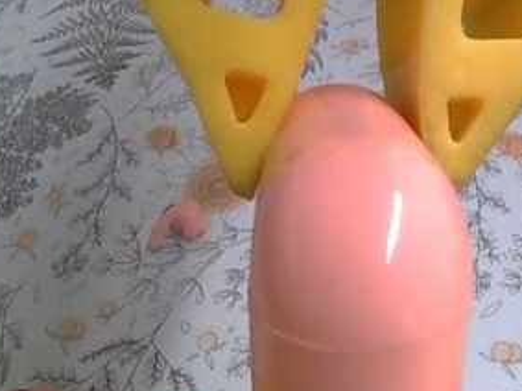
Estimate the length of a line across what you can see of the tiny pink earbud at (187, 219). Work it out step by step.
Actual span ≈ 2.9 cm
Edge pixels: (153, 227), (207, 215)
Span in the image = √((207 - 153)² + (227 - 215)²) = 55 px
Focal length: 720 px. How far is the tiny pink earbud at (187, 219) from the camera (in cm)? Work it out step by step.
Distance = focal length × actual span / span in the image = 720 × 2.9 / 55 = 38.0 cm
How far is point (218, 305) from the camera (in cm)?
34.2
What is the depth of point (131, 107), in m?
0.443
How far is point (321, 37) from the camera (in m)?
0.479
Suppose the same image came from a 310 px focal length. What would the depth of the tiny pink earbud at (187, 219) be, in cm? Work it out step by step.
Distance = focal length × actual span / span in the image = 310 × 2.9 / 55 = 16.3 cm
